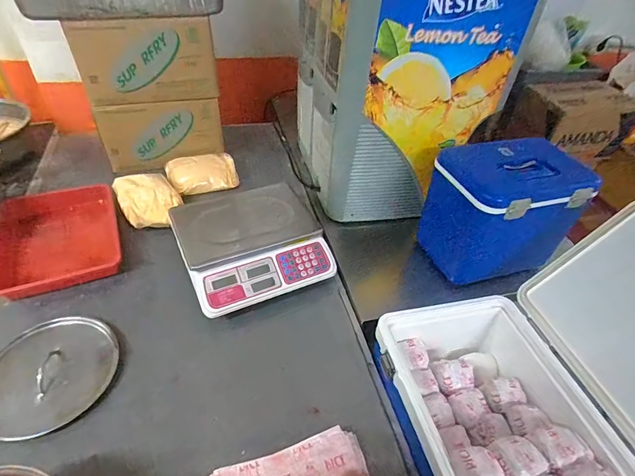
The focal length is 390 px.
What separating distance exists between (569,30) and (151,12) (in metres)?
1.510

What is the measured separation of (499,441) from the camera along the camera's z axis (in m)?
0.641

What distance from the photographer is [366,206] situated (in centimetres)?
108.2

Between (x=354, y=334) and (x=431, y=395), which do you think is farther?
(x=354, y=334)

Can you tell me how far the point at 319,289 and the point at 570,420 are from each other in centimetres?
54.2

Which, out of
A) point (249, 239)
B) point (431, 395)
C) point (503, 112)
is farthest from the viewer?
point (503, 112)

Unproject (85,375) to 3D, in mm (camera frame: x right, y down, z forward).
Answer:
(-454, 269, 767)

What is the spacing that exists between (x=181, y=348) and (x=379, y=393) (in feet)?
1.355

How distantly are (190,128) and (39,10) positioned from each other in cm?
43.5

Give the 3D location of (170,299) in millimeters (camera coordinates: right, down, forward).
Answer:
(-327, 138, 874)

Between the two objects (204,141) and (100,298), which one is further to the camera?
(204,141)

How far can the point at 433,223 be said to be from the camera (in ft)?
3.508

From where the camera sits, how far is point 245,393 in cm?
76.8

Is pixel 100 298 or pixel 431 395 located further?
pixel 100 298

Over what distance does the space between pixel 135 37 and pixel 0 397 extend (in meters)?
0.869

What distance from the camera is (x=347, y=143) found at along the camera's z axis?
95.5 centimetres

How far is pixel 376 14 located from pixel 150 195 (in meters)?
0.740

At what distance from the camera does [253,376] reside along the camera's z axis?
790mm

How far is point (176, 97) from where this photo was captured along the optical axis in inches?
44.98

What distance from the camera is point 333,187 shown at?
3.460 feet

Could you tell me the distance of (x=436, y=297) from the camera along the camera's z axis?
1200mm

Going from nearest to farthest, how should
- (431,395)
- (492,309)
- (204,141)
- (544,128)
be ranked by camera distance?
(431,395) < (492,309) < (204,141) < (544,128)

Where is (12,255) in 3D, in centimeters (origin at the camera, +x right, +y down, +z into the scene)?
(-76.6, 4.4, 98.5)
